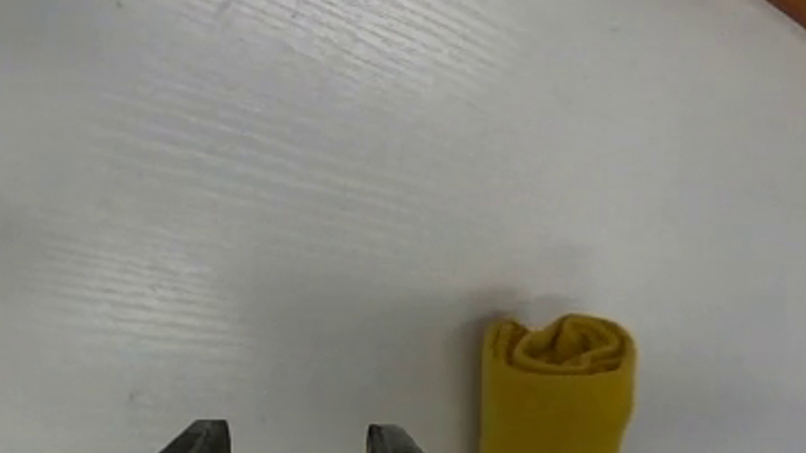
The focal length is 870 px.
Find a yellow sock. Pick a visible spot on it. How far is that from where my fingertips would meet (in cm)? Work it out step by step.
Where the fingertips would meet: at (296, 438), depth ≈ 14.9 cm
Yellow sock: at (558, 385), depth ≈ 26.6 cm
Forward = object depth - fingertip depth = 26.6 - 14.9 = 11.7 cm
Right of the fingertips ≈ 7.5 cm
Down from the fingertips ≈ -0.3 cm
Distance = sqrt(forward^2 + right^2 + down^2) = sqrt(11.7^2 + 7.5^2 + (-0.3)^2) = 13.9 cm
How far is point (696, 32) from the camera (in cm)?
28.7
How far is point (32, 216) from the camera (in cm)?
22.5
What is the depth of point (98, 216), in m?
0.232
